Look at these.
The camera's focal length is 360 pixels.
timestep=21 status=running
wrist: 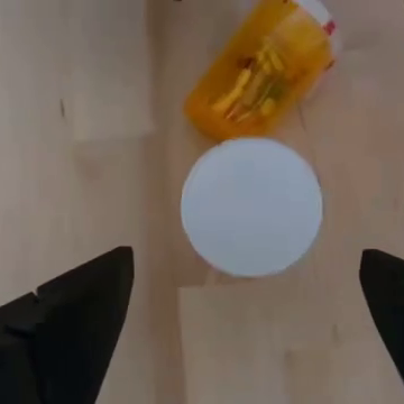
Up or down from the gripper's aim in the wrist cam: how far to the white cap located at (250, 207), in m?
0.016 metres up.
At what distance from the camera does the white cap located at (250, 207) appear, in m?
0.115 metres.
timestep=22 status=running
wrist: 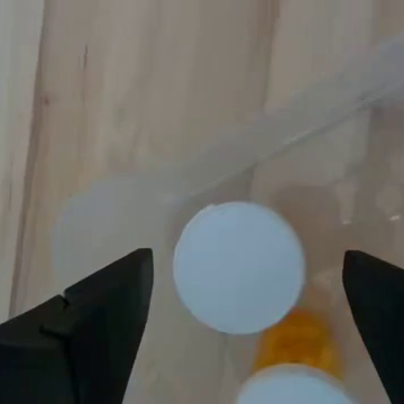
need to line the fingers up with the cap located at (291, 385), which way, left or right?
Right.
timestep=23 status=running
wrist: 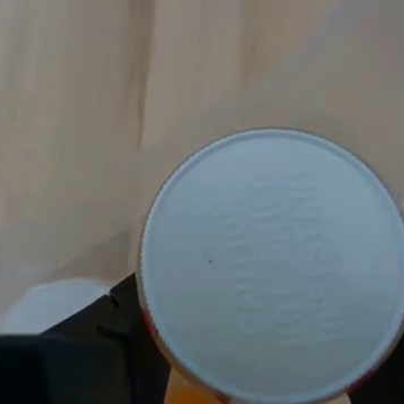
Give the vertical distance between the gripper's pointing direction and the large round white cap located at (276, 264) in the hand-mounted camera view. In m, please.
0.026 metres up.
